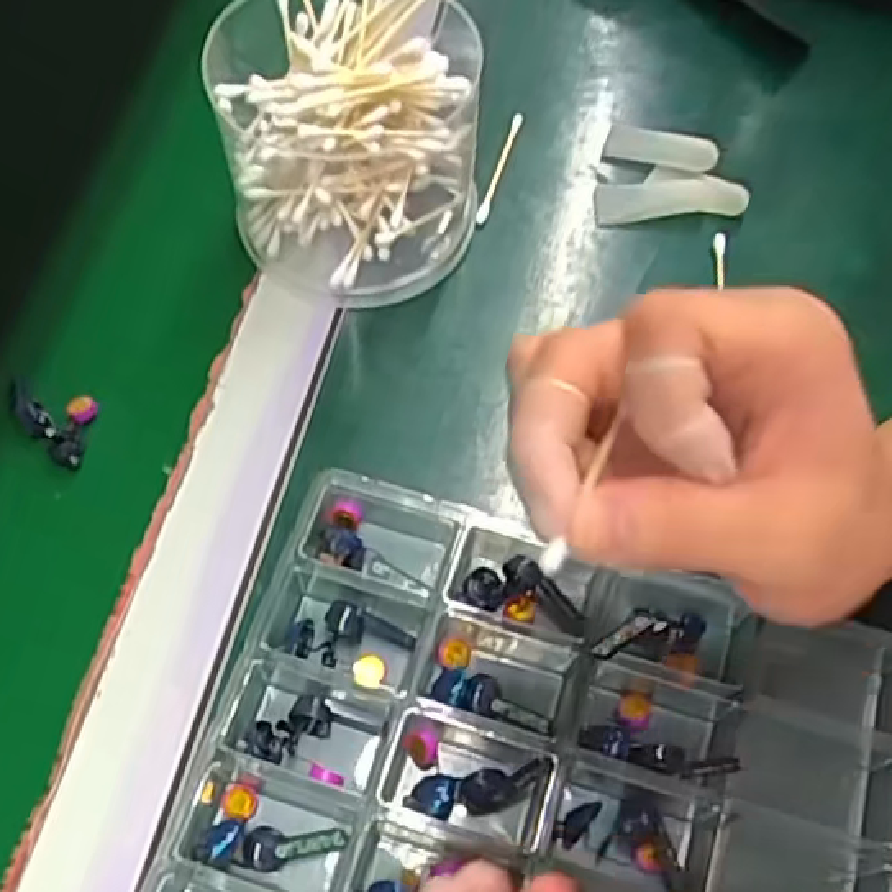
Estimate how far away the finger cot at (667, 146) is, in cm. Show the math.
Edge pixels: (604, 140), (718, 160)
Actual size ≈ 5.6 cm
Size in the image = sqrt((718 - 604)^2 + (160 - 140)^2) = 116 px
Focal length ≈ 950 px
Distance = focal length * actual size / size in the image = 950 * 5.6 / 116 = 45.9 cm
